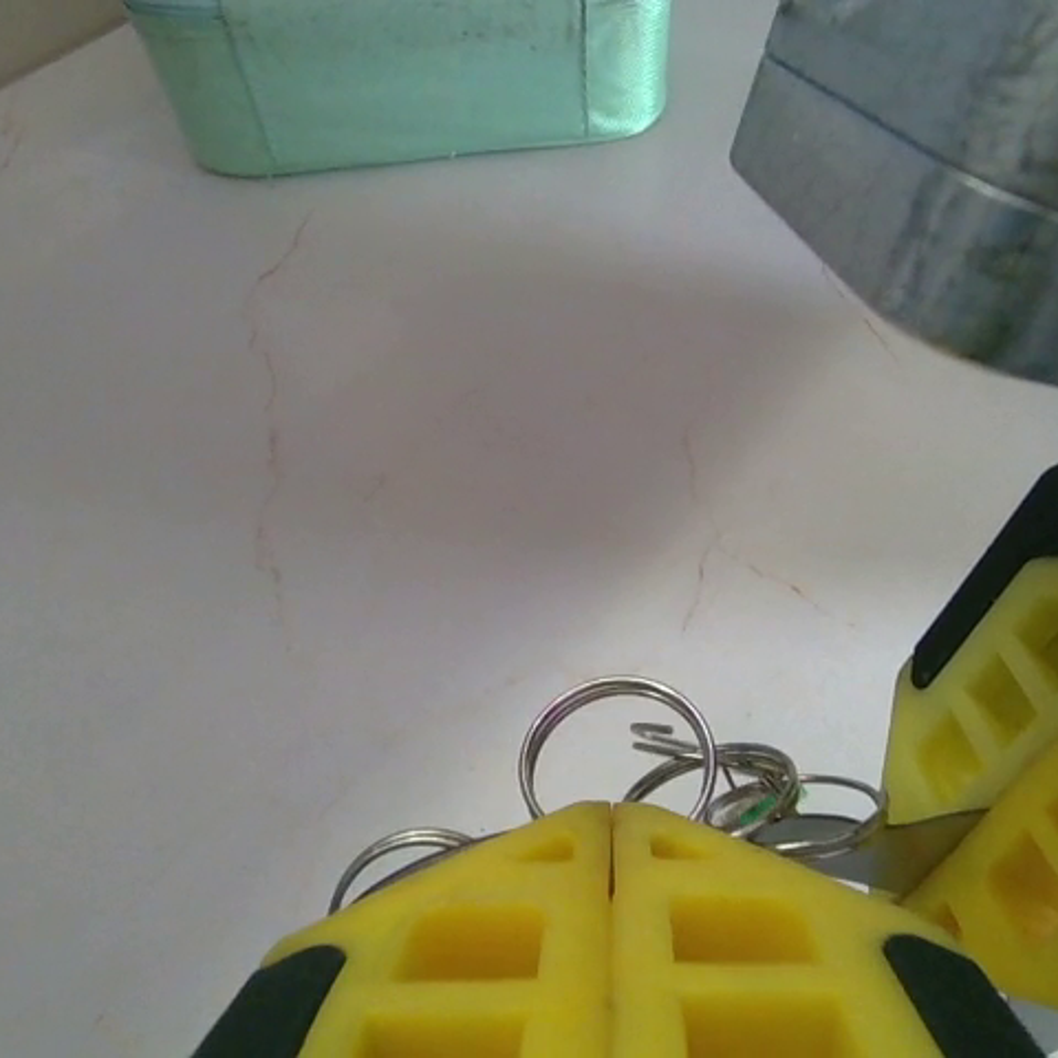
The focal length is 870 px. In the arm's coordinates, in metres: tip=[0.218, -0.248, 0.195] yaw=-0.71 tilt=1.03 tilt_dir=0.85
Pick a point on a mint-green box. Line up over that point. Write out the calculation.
Mint-green box: at (283, 87)
Going straight down, the gripper lands at: (612, 1002)
Offset right in the picture ≈ -0.146 m
Offset up in the picture ≈ 0.363 m
Picture right, in the arm's axes = (cos(yaw), sin(yaw)) = (cos(-0.71), sin(-0.71)) = (0.758, -0.652)
Picture up, in the arm's axes = (-sin(yaw), cos(yaw)) = (0.652, 0.758)
Move = offset right × picture right + offset up × picture up = -0.146 × (0.758, -0.652) + 0.363 × (0.652, 0.758) = (0.126, 0.370) m
Goal = tip + move = (0.218, -0.248) + (0.126, 0.370) = (0.344, 0.122) m
Length of the move = √(0.126² + 0.370²) = 0.391 m
Already lined up (within 0.02 m)? 0.391 ≥ 0.02, so no
